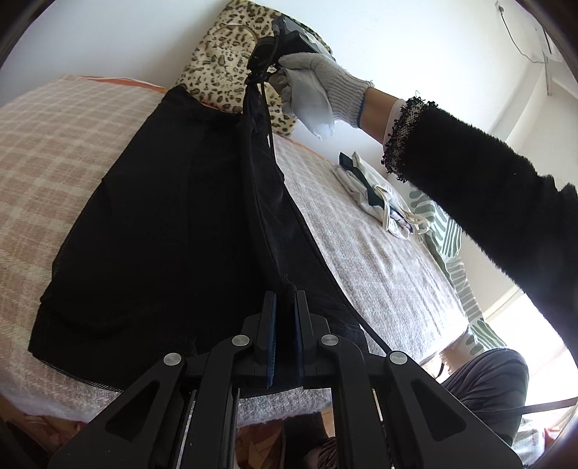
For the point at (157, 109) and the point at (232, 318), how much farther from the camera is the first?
With the point at (232, 318) set to zero depth, the point at (157, 109) sits at 149 mm.

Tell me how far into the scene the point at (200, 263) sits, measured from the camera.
Along the camera's viewing axis, the point at (200, 263) is 139 mm out.

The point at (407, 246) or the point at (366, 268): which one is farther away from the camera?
For the point at (407, 246) versus the point at (366, 268), the deeper object is the point at (407, 246).

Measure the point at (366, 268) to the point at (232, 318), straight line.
A string stretched from the point at (366, 268) to the point at (232, 318) would measure 215 mm.

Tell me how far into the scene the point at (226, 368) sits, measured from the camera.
The picture puts the point at (226, 368) at a depth of 61 mm.

